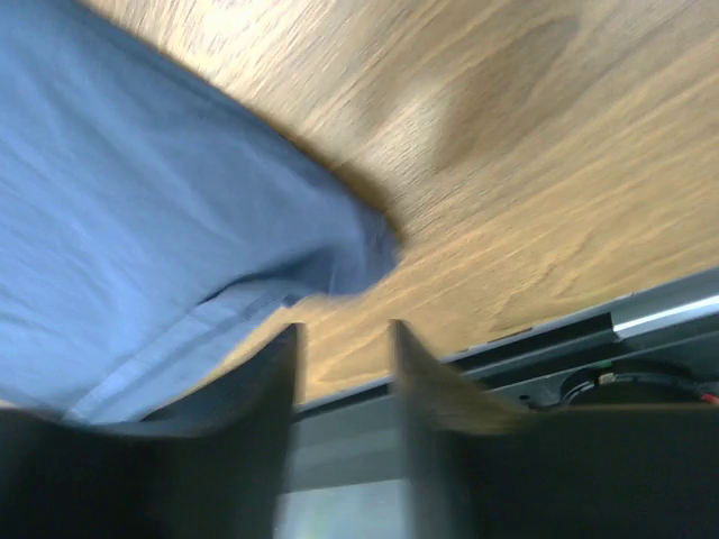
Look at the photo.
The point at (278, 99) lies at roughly 6.2 inches from the camera.
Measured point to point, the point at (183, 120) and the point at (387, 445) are 12.4 inches apart.
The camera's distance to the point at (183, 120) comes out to 6.8 inches.
